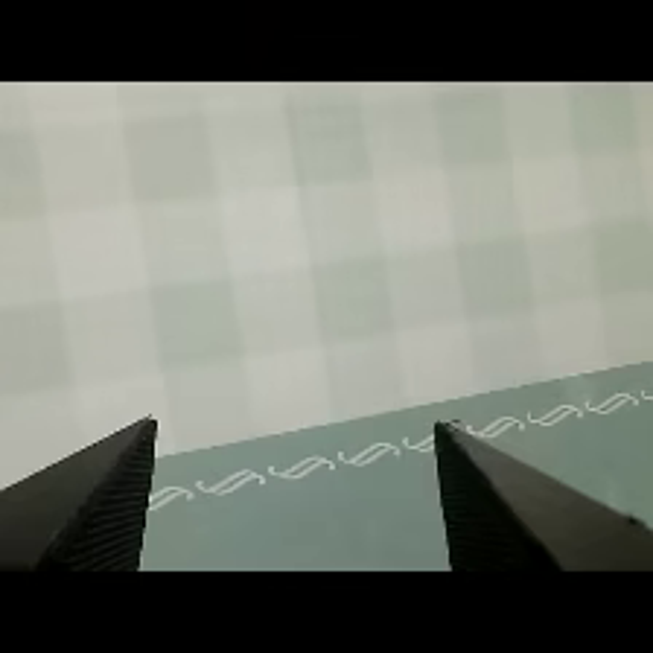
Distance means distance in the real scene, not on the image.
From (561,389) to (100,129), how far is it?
263mm

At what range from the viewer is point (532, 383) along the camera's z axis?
365mm

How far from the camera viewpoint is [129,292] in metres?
0.32

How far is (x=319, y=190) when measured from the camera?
338 millimetres

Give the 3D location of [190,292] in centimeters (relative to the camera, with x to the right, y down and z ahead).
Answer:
(-5.2, -2.1, 32.4)

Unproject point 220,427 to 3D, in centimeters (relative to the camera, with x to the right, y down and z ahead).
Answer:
(-3.9, 4.2, 32.7)

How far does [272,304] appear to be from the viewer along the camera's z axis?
333 mm

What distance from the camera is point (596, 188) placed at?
373mm

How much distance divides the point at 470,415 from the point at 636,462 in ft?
0.33

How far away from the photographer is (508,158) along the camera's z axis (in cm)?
36.1

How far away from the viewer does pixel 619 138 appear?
1.235ft

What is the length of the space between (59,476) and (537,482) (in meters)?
0.07

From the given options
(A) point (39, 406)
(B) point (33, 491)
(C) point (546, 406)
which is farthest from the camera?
(C) point (546, 406)

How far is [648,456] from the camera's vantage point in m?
0.38

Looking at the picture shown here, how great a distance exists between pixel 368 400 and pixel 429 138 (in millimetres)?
135

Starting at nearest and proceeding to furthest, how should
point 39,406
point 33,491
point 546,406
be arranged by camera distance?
point 33,491, point 39,406, point 546,406

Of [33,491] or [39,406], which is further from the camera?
[39,406]

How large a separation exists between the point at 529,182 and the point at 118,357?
0.739ft

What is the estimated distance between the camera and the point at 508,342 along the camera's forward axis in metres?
0.36

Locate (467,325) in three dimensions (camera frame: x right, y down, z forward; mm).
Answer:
(83, -6, 356)

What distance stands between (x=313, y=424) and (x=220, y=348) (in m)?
0.06

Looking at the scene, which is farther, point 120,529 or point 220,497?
point 220,497
